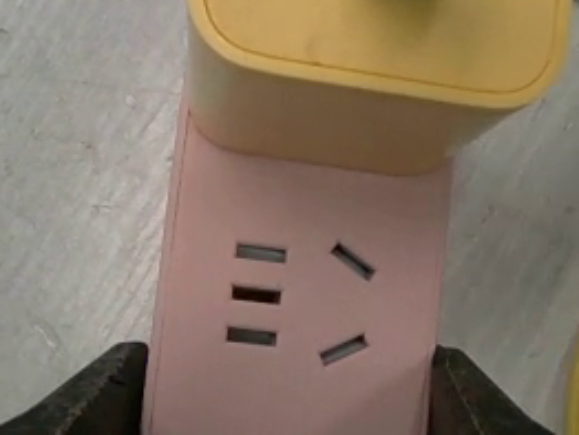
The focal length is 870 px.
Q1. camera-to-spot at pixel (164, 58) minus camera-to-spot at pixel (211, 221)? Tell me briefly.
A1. About 1.3 inches further away.

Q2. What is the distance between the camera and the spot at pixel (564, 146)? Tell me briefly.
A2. It's roughly 6.6 inches from the lens.

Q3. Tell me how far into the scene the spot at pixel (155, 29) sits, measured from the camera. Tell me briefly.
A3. About 6.5 inches.

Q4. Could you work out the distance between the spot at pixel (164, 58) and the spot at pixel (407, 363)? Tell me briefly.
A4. Estimated: 2.9 inches.

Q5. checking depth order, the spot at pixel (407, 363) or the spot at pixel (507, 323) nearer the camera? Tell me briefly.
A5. The spot at pixel (407, 363) is the nearer one.

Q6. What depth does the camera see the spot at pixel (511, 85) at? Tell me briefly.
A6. The camera is 3.8 inches from the spot at pixel (511, 85).

